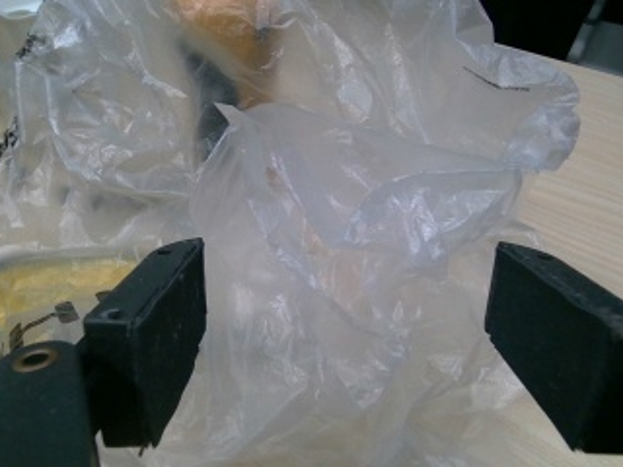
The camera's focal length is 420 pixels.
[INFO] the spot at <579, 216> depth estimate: 0.295 m
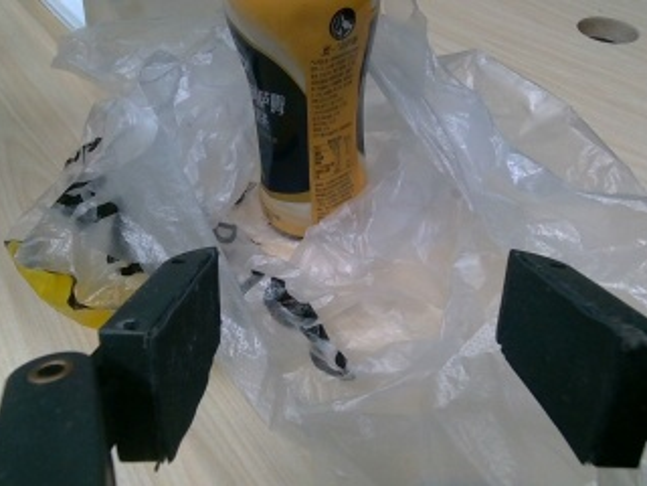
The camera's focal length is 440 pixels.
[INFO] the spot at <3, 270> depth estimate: 0.229 m
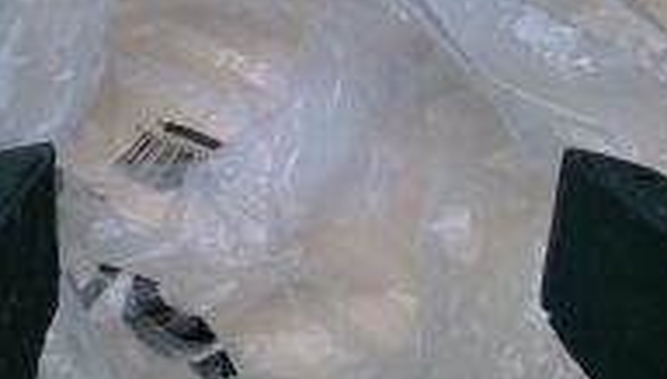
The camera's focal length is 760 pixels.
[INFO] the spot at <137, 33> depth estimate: 0.271 m
